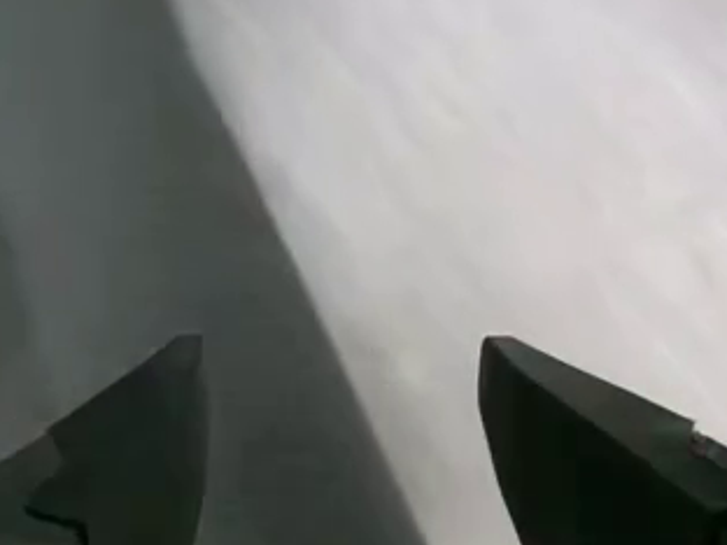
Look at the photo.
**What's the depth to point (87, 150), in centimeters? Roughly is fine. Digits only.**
18

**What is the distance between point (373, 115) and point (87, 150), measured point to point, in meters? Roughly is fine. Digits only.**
0.07

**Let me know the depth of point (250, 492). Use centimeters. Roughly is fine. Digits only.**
17

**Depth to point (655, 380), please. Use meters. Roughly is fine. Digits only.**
0.18

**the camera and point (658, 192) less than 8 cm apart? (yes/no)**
No.

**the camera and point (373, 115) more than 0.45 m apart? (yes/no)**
No.

